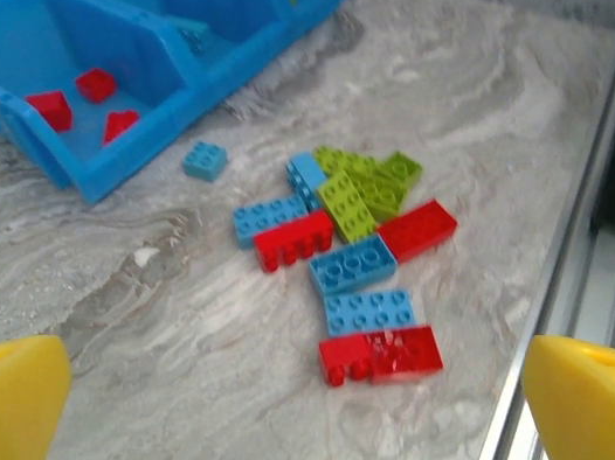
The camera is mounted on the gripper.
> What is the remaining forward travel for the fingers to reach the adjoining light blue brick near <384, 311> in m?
approximately 0.198 m
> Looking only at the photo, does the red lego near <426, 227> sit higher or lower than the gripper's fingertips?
higher
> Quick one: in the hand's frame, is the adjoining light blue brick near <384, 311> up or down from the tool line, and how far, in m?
down 0.154 m
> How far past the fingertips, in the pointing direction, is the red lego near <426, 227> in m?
approximately 0.262 m
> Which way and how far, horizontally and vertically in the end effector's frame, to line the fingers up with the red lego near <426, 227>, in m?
right 0.110 m and down 0.120 m
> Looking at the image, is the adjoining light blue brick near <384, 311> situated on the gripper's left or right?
right
